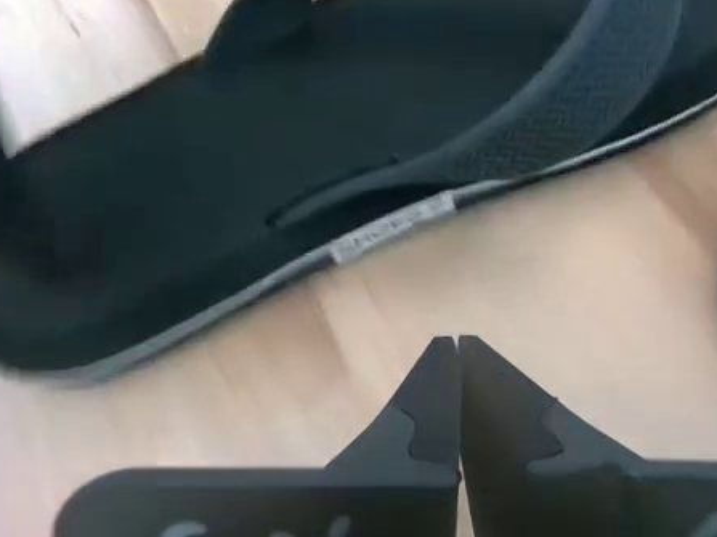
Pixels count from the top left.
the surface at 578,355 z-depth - 14.6 centimetres
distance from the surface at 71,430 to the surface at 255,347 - 5.9 centimetres
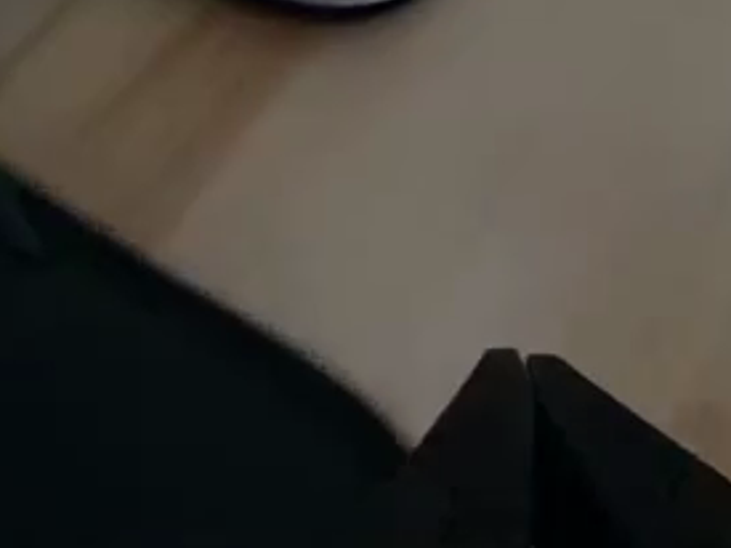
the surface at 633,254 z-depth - 18.7 centimetres
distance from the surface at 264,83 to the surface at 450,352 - 7.3 centimetres
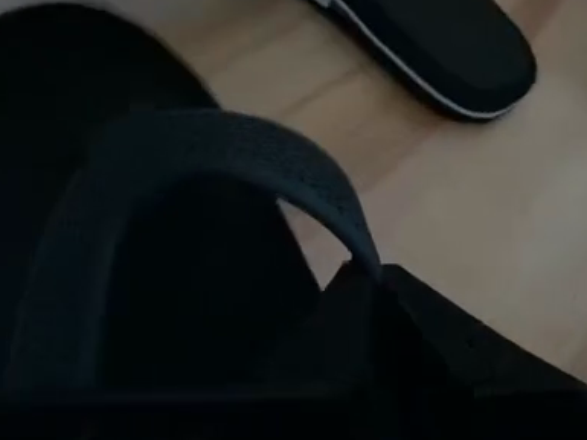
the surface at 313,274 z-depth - 18.8 centimetres
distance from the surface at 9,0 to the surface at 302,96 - 13.4 centimetres
